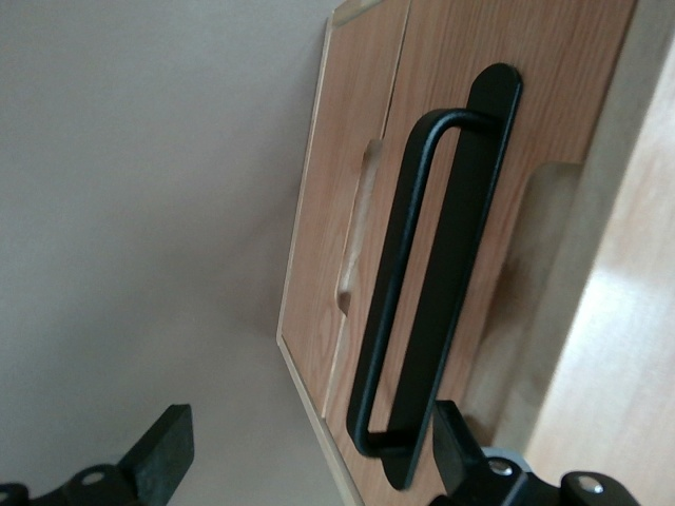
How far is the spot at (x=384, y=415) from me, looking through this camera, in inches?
Looks like 9.1 in.
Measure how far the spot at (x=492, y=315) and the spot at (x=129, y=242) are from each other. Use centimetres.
Looks like 33.8 cm.
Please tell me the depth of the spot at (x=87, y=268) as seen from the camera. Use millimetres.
374 mm or so.
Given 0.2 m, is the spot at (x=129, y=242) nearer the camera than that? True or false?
False.
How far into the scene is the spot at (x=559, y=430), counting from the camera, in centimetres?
It's roughly 14.4 cm from the lens.
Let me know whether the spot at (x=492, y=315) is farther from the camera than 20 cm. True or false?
False.
